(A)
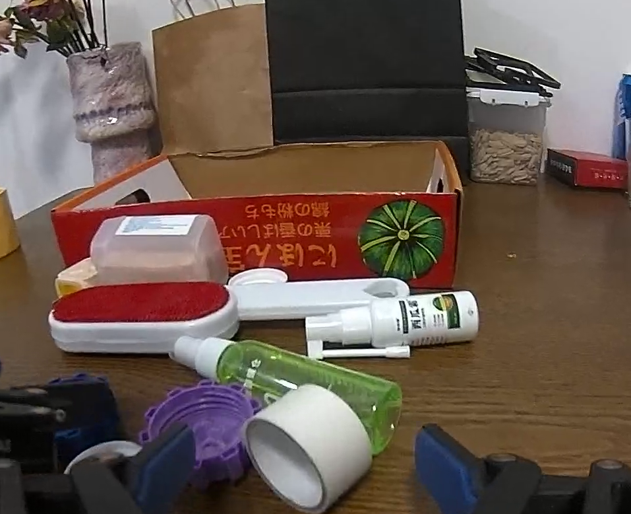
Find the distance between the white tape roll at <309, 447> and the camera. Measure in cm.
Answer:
about 15.5 cm
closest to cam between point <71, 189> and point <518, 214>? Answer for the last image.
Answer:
point <518, 214>
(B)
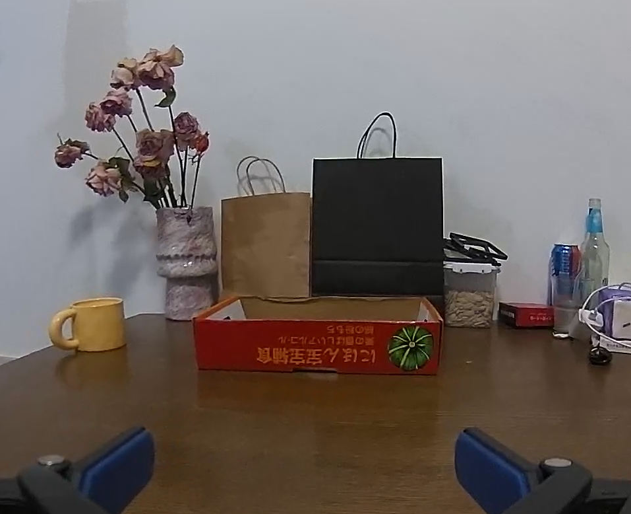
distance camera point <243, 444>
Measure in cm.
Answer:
about 41.3 cm
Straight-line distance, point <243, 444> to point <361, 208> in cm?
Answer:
about 60.4 cm
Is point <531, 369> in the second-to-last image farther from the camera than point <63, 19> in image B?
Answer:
no
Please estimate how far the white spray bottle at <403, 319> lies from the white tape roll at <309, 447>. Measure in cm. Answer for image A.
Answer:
about 12.3 cm
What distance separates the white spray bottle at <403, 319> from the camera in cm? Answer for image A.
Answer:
about 26.3 cm
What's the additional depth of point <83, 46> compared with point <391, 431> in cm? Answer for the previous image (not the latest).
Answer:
about 47.0 cm
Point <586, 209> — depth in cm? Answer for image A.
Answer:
about 50.5 cm
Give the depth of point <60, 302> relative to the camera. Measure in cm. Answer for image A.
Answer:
about 30.3 cm
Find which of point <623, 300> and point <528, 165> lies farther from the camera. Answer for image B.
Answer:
point <528, 165>
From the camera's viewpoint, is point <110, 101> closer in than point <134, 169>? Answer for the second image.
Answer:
yes
